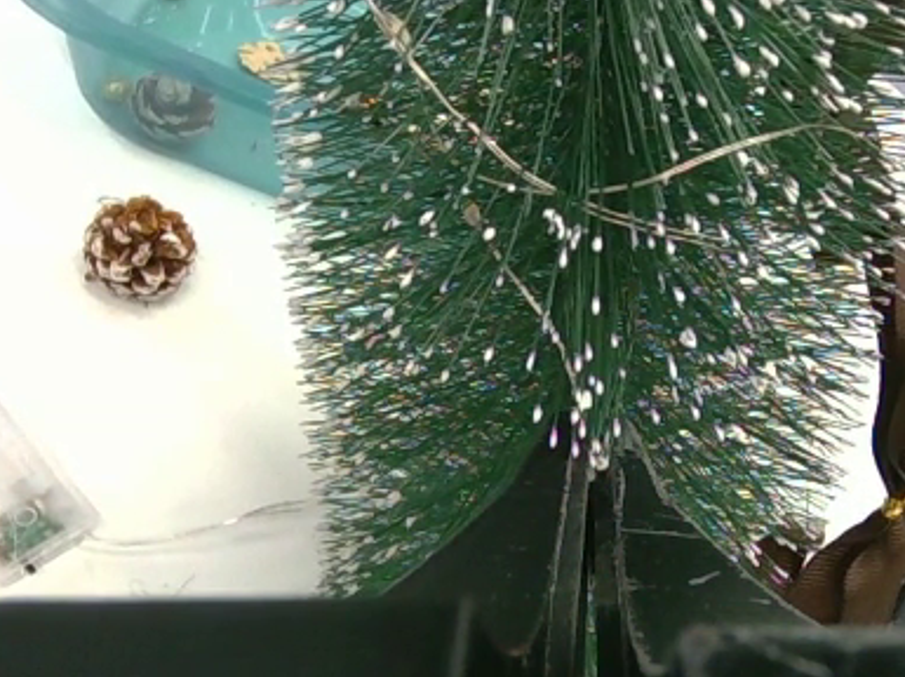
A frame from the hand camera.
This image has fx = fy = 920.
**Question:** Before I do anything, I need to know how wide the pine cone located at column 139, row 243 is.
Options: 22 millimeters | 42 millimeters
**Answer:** 42 millimeters

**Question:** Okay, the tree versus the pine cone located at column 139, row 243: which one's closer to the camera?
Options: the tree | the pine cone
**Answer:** the tree

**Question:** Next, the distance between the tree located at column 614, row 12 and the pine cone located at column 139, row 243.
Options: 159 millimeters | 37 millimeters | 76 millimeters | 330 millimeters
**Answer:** 330 millimeters

